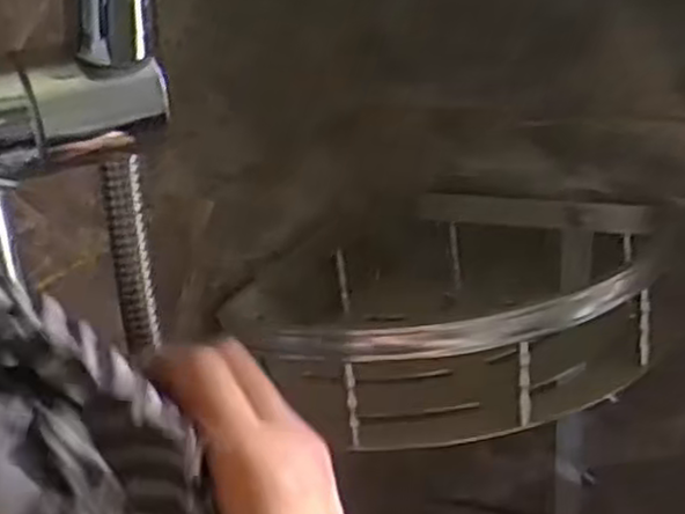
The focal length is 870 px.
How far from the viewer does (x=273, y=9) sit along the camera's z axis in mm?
527

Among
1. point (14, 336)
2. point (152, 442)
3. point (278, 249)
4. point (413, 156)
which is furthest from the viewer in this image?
point (413, 156)

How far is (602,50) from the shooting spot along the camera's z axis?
541 millimetres

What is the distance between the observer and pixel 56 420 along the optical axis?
0.247 meters

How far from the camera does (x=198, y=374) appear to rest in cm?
28.7

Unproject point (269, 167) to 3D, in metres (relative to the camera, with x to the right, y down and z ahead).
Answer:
(-0.044, -0.054, 0.521)

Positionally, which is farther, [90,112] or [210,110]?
[210,110]

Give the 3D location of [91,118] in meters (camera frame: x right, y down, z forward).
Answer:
(-0.078, -0.043, 0.270)

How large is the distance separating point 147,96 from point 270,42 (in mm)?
255

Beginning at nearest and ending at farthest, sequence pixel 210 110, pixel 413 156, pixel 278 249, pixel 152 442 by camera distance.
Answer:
pixel 152 442
pixel 210 110
pixel 278 249
pixel 413 156

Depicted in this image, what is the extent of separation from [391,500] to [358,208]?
266mm

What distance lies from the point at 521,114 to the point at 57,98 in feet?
1.234

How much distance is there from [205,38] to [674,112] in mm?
293

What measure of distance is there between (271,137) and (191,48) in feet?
0.306

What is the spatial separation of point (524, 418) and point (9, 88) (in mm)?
321

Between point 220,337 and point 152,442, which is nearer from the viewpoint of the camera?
point 152,442

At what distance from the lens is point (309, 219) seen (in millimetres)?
564

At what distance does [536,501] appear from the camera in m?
0.697

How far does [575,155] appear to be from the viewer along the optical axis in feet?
1.881

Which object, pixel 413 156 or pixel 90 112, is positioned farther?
pixel 413 156

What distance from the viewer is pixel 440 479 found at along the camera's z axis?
72.2cm

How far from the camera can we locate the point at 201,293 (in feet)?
1.544

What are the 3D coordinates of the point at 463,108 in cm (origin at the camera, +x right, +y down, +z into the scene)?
(8.2, -10.1, 58.7)
